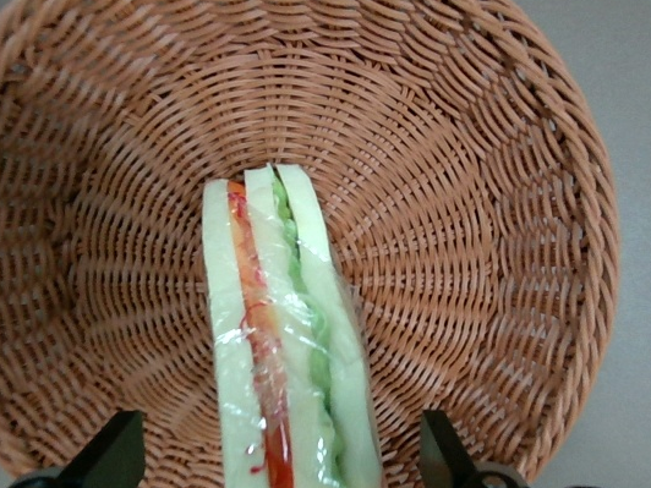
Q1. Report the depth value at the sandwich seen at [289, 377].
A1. 5.7 inches

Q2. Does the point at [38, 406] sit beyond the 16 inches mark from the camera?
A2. no

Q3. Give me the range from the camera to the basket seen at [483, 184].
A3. 9.1 inches

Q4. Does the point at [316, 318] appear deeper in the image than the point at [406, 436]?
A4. no

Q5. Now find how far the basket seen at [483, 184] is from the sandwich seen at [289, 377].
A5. 5.6 inches

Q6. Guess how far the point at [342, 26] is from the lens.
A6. 8.4 inches

